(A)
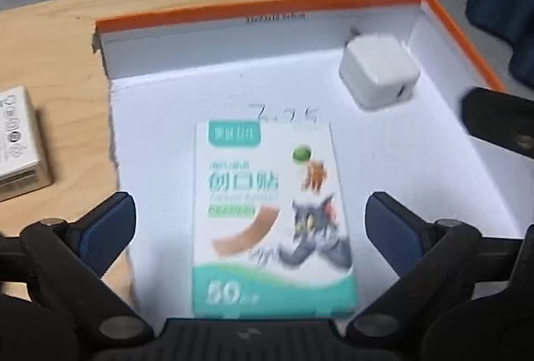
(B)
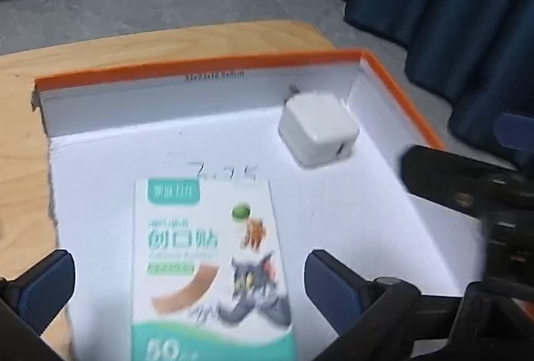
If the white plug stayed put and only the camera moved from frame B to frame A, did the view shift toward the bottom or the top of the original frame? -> the bottom
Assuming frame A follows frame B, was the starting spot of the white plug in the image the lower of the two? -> yes
